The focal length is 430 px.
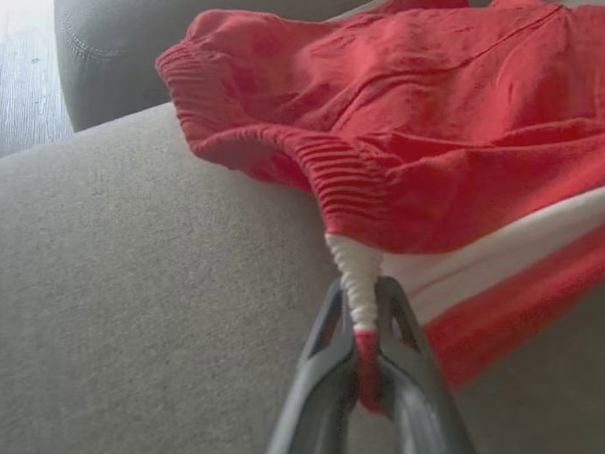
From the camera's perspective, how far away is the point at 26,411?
0.154m

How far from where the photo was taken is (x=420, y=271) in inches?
5.14

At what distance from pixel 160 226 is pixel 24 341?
0.214ft

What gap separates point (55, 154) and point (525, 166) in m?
0.235

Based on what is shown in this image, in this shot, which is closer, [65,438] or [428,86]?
[65,438]

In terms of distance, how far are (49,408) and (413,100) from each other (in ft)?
0.610

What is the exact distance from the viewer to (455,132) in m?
0.180

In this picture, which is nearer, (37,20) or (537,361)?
(537,361)

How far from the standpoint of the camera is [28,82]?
1061 millimetres

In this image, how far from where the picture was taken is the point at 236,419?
0.137 m

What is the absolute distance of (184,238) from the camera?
18.9 cm

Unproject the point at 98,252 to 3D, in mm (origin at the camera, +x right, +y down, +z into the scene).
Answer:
(-87, 11, 194)

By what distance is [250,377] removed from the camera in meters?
0.144

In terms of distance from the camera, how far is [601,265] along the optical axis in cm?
13.3

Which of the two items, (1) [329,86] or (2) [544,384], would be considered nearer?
(2) [544,384]

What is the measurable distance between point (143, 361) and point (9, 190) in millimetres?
136

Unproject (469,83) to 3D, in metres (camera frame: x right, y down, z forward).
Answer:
(0.082, -0.071, 0.199)
